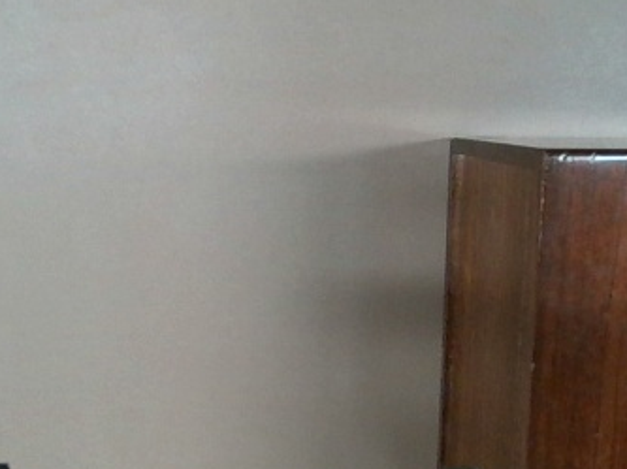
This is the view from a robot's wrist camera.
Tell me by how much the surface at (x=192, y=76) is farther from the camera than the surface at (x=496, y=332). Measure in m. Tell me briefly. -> 0.109 m more distance.
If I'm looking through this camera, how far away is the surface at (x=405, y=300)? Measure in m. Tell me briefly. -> The depth is 0.605 m.
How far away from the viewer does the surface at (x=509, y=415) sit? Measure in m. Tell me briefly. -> Roughly 0.432 m.
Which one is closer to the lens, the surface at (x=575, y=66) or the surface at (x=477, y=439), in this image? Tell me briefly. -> The surface at (x=477, y=439) is closer to the camera.
